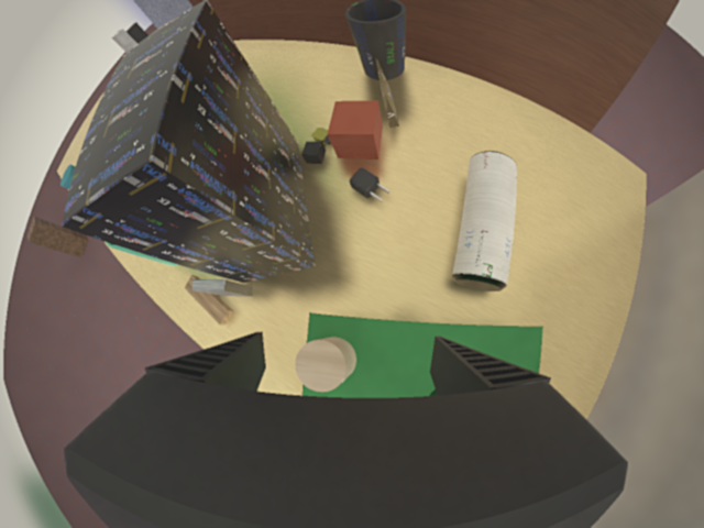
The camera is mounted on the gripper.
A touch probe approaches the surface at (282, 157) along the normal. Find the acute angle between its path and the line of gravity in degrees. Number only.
90

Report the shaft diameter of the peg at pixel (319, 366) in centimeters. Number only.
3.5

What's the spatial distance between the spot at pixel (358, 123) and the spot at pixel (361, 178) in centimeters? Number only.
6.0

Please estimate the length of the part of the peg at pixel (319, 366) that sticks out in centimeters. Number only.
3.9

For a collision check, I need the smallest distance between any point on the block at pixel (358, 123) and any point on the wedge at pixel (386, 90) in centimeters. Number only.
0.8

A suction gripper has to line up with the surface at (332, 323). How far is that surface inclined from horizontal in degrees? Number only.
0

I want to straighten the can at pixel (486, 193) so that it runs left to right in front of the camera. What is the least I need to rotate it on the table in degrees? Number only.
75

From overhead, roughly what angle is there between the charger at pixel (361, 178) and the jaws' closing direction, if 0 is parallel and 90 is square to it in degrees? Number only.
39

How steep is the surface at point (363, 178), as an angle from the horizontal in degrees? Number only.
0

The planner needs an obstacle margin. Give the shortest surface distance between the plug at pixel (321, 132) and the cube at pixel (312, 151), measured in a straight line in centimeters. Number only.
0.7

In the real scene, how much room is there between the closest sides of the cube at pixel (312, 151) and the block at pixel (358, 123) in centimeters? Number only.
1.7

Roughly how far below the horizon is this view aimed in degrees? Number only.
74

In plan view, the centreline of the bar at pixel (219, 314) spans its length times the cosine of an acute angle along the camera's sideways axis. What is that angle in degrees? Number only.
34

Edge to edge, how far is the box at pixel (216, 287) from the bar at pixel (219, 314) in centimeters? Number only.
0.4

